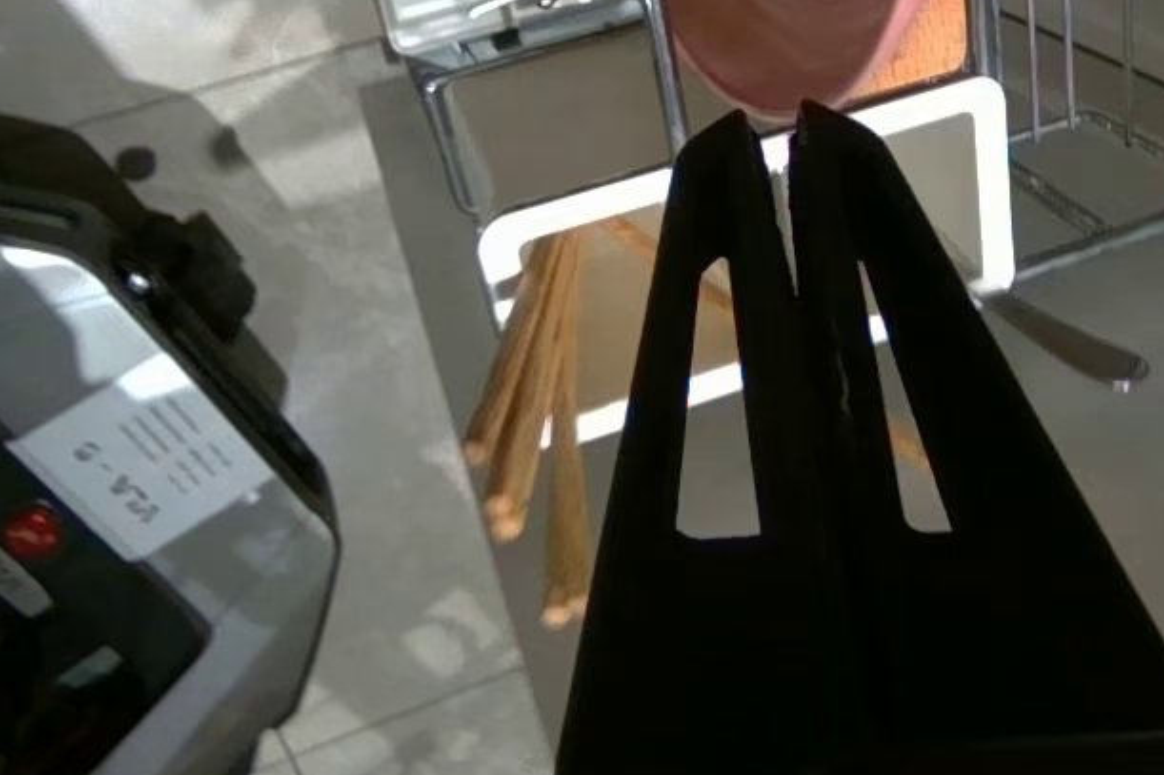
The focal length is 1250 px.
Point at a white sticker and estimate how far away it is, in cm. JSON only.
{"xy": [140, 454], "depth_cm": 67.7}
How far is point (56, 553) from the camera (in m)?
0.688
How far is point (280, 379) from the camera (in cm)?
95.9
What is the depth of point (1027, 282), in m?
0.401
